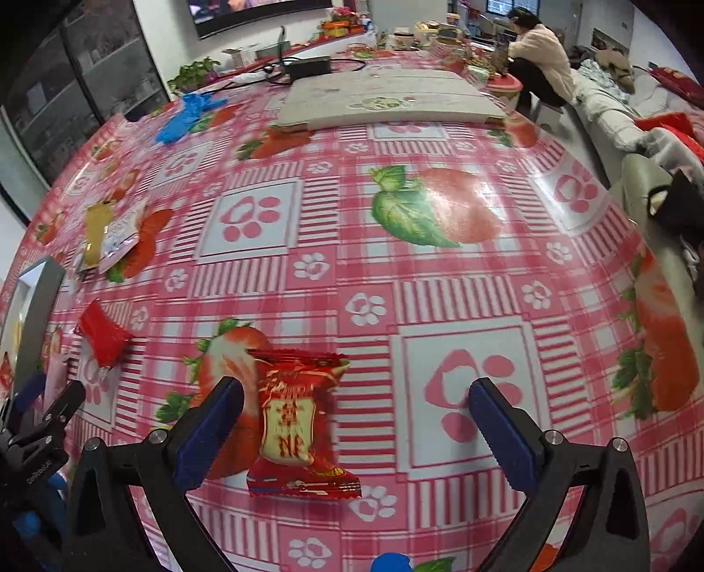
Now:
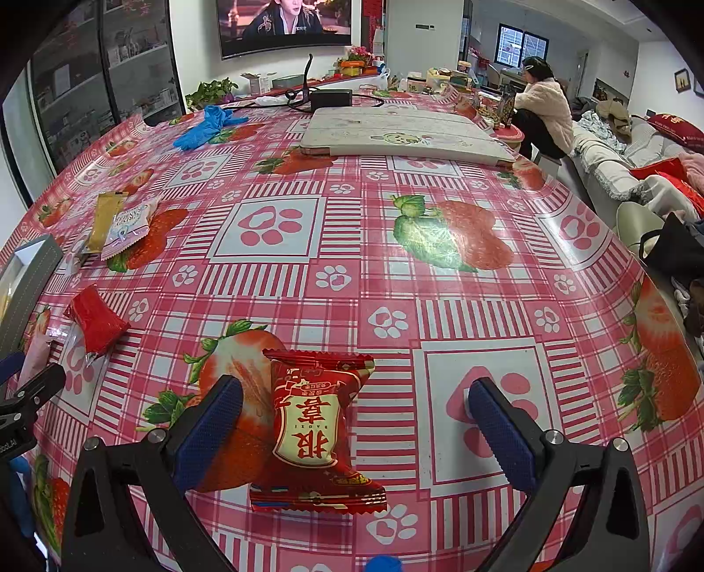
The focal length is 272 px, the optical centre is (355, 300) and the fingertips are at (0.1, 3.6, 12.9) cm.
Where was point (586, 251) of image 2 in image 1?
[583, 215]
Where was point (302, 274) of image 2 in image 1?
[282, 266]
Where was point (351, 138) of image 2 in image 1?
[329, 109]
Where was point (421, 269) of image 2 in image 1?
[400, 249]
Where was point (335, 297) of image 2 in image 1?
[314, 286]
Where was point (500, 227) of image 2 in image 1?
[488, 193]
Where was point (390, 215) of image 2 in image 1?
[369, 192]
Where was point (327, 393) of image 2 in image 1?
[301, 397]
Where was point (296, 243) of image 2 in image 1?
[275, 233]
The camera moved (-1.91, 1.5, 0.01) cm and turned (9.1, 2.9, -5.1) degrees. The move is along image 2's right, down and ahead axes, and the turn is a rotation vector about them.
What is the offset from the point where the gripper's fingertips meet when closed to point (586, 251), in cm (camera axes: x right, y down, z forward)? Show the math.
Match in image 1: (583, 215)
Lens distortion: too large to triangulate
Estimated depth ≈ 15.7 cm
Right of the camera ≈ 18.5 cm
Down from the camera ≈ -4.0 cm
Offset = (right, down, depth) − fingertips = (18.5, -4.0, 15.7) − (0.1, 3.6, 12.9) = (18.4, -7.6, 2.8) cm
Between the fingers? no
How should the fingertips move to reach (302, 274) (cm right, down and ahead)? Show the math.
Match in image 1: (282, 266)
Lens distortion: small
Corrected for the turn = (282, 266) rotated by (-9.1, -2.9, 5.1) degrees = (269, 302)
Parallax in x = 269 − 302 = -33 px
Pixels from centre = 269 − 355 = -86 px
Depth = (focal length × move right − pixels from centre × move ahead) / parallax = (272 × (-1.91) − (-86) × 0.01) / (-33) = (-519.52 − (-0.86)) / (-33) = -518.66 / (-33) = 15.7 cm
Right of the camera = (x − centre x) × depth / focal length = (302 − 355) × 15.7 / 272 = -3.1 cm
Down from the camera = (y − centre y) × depth / focal length = (274 − 300) × 15.7 / 272 = -1.5 cm
Offset = (right, down, depth) − fingertips = (-3.1, -1.5, 15.7) − (0.1, 3.6, 12.9) = (-3.2, -5.1, 2.8) cm
Between the fingers? no
